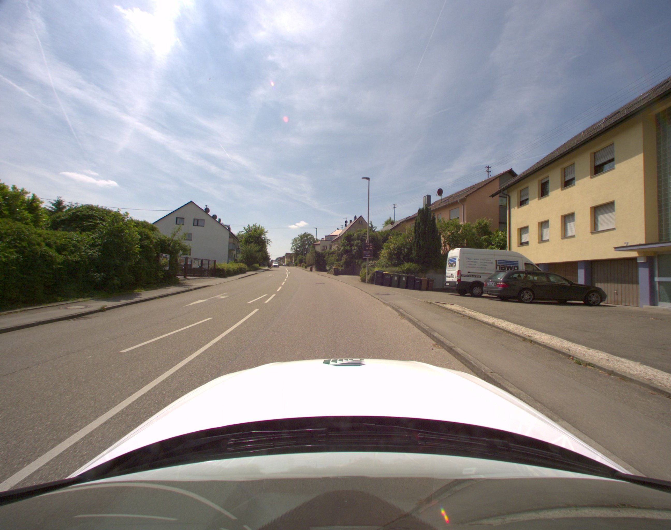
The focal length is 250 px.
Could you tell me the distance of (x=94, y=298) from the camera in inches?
421

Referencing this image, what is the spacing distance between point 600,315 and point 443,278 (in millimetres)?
11492

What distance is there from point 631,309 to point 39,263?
22.2 meters

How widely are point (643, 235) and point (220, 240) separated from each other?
4947 centimetres

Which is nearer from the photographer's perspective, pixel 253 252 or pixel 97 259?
pixel 97 259

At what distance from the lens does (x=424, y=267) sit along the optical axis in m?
19.6

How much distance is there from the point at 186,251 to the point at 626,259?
2493 centimetres

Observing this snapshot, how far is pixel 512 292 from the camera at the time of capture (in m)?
11.2

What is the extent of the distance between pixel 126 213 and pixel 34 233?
3.53 metres

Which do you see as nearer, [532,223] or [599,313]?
[599,313]

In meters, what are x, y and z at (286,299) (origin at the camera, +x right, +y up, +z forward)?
(-2.51, -1.65, 11.63)

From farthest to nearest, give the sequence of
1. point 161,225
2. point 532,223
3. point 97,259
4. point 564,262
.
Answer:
point 161,225 > point 532,223 > point 564,262 > point 97,259

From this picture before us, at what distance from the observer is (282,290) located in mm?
16007

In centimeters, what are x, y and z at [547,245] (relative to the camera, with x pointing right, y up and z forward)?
(1272, 111, 1543)

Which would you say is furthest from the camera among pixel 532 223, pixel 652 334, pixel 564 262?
pixel 532 223

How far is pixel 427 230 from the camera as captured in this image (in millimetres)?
19005

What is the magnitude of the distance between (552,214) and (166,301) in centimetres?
2161

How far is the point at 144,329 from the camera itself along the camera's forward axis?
6506mm

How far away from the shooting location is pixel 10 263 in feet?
26.8

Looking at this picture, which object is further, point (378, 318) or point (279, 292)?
point (279, 292)

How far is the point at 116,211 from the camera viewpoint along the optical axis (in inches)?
475

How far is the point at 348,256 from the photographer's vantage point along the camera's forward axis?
3417cm

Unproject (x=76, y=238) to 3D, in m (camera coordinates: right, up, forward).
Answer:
(-12.20, 1.14, 11.62)
